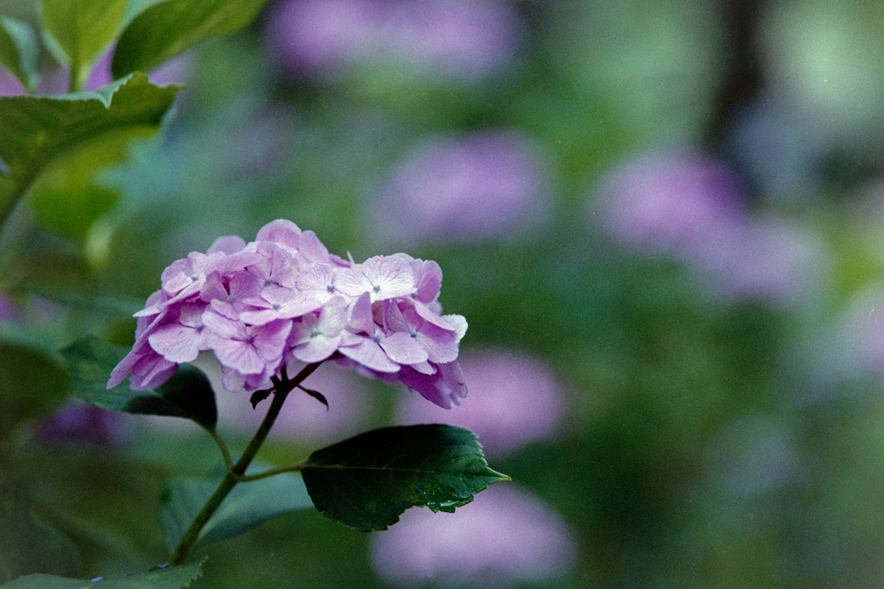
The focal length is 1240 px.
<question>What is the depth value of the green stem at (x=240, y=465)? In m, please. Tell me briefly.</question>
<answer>That's 0.546m.</answer>
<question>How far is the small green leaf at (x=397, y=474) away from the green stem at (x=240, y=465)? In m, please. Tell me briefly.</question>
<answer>Just about 0.073m.</answer>
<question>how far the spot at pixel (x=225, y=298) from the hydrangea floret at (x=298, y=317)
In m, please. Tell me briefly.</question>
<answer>Straight line: 0.034m.</answer>
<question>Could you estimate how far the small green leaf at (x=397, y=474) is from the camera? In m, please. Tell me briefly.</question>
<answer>0.527m, roughly.</answer>
